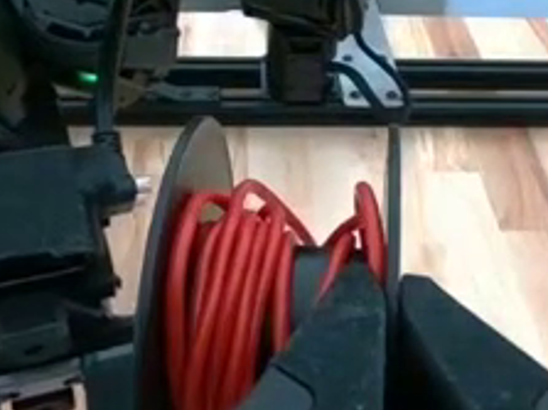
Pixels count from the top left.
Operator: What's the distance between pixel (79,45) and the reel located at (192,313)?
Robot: 21.1 centimetres.
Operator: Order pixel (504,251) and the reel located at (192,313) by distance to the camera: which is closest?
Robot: The reel located at (192,313).
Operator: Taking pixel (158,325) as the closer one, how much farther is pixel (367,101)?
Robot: 51.7 centimetres.
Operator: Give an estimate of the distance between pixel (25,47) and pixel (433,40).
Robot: 52.9 centimetres.
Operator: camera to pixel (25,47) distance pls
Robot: 29.1 centimetres.
